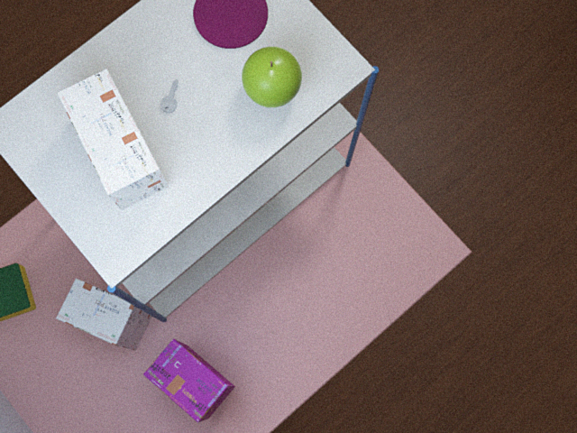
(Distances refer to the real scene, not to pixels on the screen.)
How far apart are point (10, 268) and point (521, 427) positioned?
1.402m

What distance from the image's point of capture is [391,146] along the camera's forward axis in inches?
86.40

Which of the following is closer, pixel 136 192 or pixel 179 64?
pixel 136 192

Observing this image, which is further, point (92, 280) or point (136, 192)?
point (92, 280)

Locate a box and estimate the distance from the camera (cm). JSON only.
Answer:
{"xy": [112, 140], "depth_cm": 81.5}

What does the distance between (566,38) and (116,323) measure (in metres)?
1.720

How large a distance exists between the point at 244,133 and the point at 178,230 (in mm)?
135

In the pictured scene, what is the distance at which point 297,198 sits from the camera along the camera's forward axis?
4.161 ft

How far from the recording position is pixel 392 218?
1276 millimetres

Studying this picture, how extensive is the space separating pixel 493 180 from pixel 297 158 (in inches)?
48.22

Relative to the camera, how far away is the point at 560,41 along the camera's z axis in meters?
2.269

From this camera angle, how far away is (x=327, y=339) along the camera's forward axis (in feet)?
4.043

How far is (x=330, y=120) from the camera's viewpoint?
109.8cm

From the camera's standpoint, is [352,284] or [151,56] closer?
[151,56]

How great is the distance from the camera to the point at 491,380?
2.057 metres

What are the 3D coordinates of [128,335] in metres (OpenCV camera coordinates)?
(-0.231, 0.171, 1.127)

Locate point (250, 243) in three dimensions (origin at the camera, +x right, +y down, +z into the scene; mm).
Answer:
(-62, 43, 1252)

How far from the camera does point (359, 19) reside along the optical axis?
2.278m
